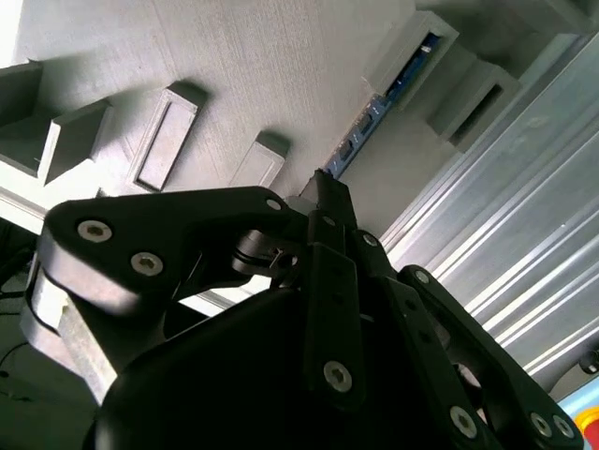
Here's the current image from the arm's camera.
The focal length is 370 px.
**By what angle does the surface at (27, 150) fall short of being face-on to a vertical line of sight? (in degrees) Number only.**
82

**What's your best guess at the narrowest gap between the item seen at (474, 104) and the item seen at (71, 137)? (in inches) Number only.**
6.0

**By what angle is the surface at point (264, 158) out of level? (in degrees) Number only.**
10

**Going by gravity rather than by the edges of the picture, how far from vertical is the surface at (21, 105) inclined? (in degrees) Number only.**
6

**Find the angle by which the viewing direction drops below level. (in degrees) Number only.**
60

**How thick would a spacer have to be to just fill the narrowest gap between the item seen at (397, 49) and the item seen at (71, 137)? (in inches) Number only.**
4.8

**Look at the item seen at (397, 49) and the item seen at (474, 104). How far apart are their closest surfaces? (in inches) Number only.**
0.8

